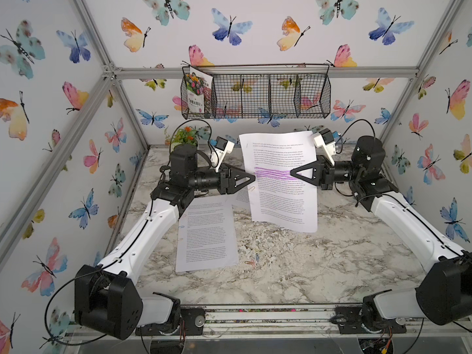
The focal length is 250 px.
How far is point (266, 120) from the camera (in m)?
1.166
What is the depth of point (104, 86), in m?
0.881
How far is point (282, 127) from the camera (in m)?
1.193
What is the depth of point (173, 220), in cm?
54.9
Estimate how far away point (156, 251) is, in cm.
90.2
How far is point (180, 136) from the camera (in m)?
1.037
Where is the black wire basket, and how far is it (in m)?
(233, 92), 1.001 m
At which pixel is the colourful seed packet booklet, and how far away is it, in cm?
(196, 88), 91.6 cm
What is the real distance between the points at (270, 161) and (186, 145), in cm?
22.7
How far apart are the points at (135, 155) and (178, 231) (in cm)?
49.3
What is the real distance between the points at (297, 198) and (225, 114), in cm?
60.7
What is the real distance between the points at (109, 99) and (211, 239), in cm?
68.5
